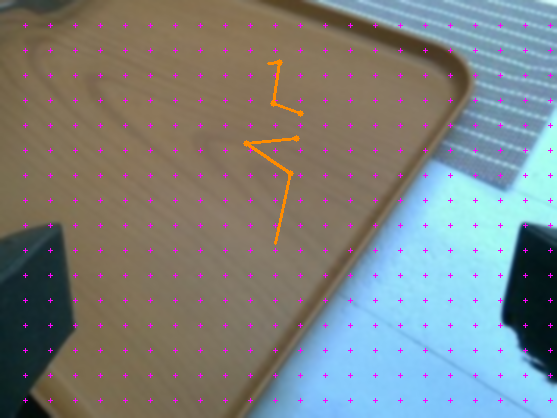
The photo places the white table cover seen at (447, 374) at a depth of 17.6 centimeters.
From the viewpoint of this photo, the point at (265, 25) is 29.5 centimeters away.
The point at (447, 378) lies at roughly 17.5 centimeters from the camera.
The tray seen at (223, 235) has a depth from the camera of 21.0 centimeters.
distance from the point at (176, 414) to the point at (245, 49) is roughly 21.7 centimeters
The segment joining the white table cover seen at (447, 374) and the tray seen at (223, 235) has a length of 11.2 centimeters.
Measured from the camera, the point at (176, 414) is 16.7 centimeters away.
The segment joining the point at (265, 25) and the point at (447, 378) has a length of 23.6 centimeters.
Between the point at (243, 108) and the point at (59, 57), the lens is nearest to the point at (243, 108).
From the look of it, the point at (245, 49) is 28.3 centimeters from the camera.
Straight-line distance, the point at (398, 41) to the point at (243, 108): 10.2 centimeters.
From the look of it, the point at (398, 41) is 26.8 centimeters from the camera.
